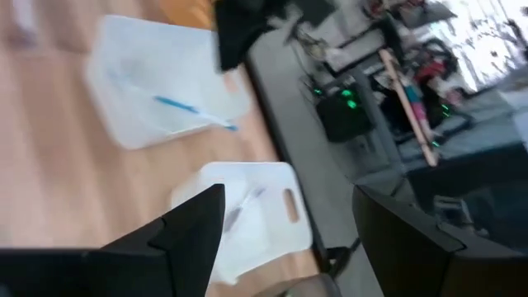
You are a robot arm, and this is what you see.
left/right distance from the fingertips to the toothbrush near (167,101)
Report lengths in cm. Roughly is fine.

left: 14 centimeters

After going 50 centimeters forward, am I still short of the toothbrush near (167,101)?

no

